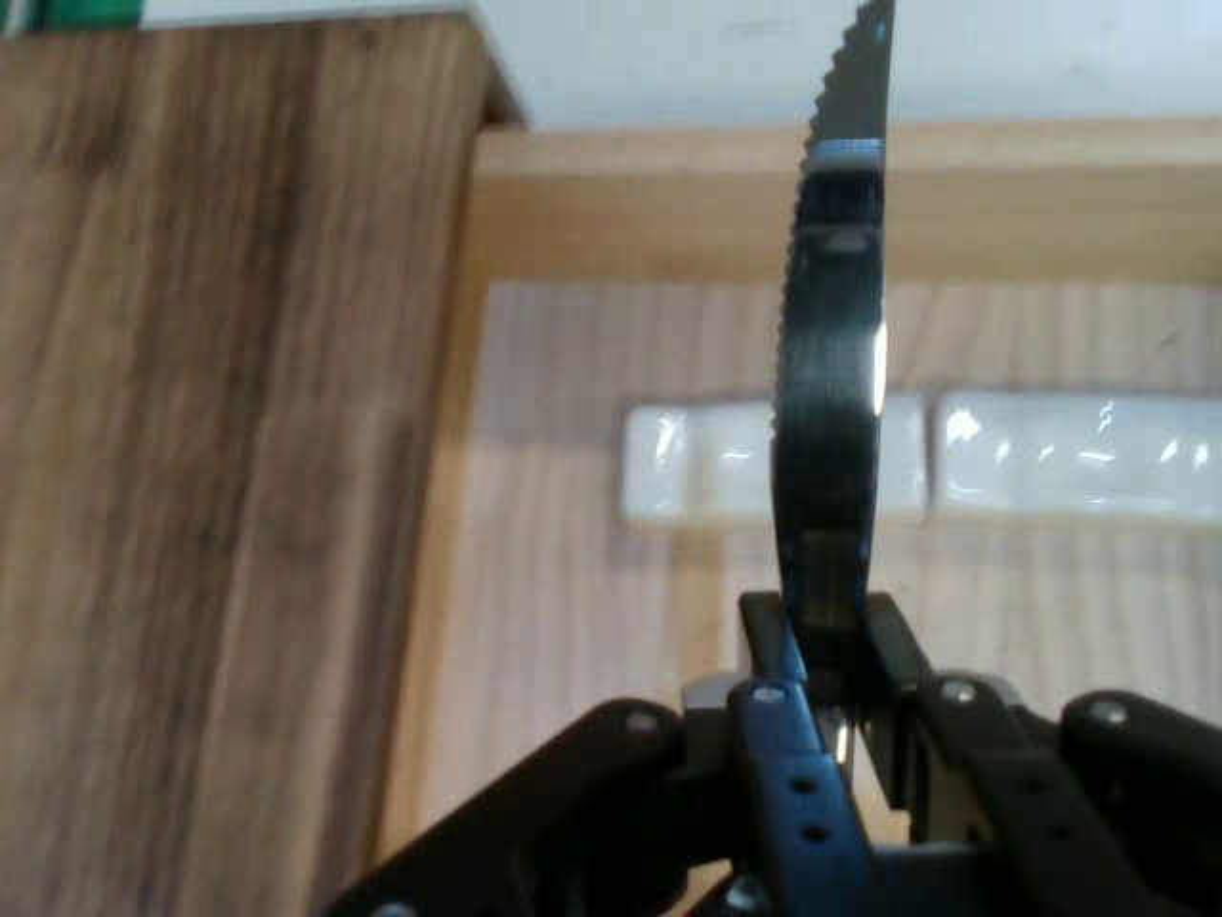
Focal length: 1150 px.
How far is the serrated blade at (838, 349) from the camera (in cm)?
15.2
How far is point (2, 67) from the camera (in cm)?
39.6
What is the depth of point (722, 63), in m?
0.49
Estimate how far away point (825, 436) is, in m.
0.15
